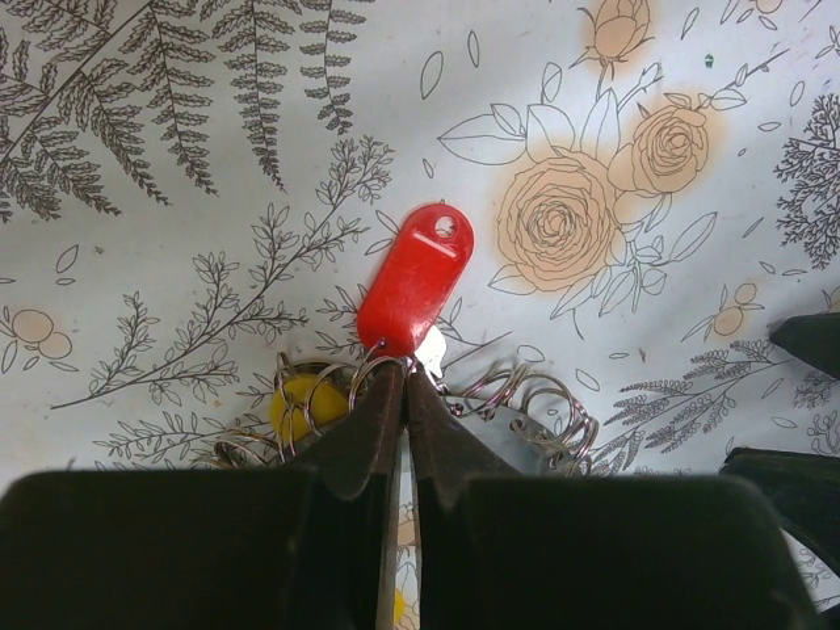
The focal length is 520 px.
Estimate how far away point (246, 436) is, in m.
0.161
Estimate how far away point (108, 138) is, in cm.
12.9
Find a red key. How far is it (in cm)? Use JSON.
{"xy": [429, 252], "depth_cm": 15.0}
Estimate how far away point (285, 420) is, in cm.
16.0
